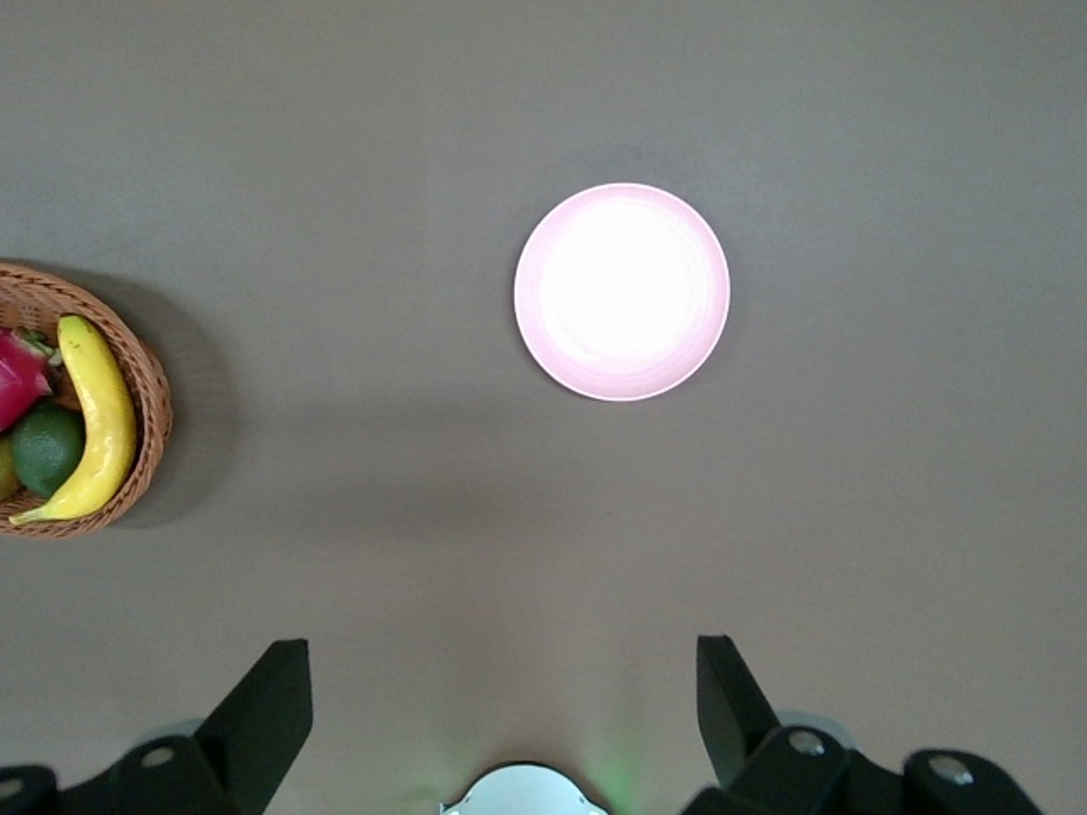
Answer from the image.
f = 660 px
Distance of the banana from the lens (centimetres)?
57.4 centimeters
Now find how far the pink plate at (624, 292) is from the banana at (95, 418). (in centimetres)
48.6 centimeters
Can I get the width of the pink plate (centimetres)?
20.0 centimeters
